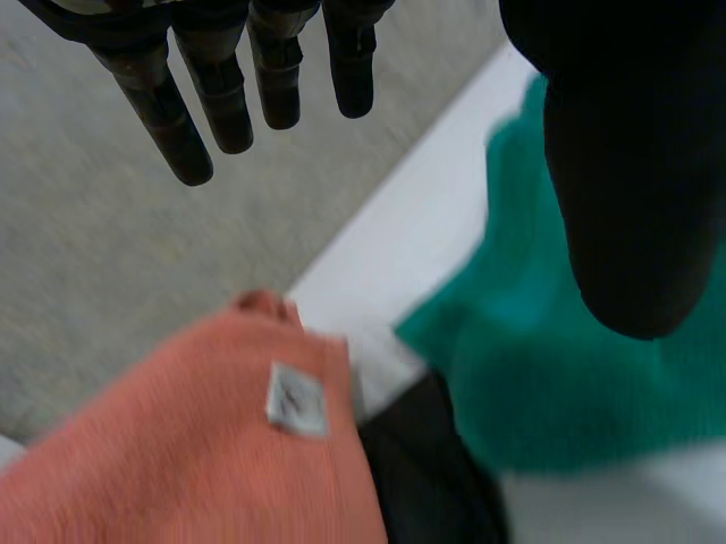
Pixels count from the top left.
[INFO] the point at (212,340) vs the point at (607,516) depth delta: 10.3 cm
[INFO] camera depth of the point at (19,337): 46.9 cm
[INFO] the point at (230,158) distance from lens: 52.0 cm
